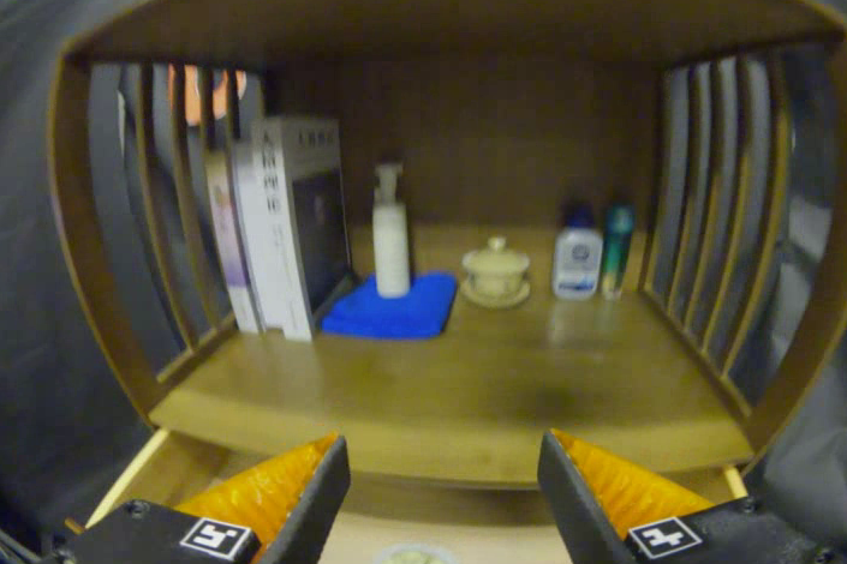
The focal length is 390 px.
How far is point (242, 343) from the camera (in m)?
0.406
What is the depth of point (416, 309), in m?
0.460
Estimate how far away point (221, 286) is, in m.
0.419
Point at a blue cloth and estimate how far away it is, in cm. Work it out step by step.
Location: (410, 316)
Endpoints: (333, 305), (451, 305)
Apparent size = 451 - 333 = 118 px
True size ~ 13.9 cm
Depth = focal length * true size / apparent size = 390 * 13.9 / 118 = 45.9 cm
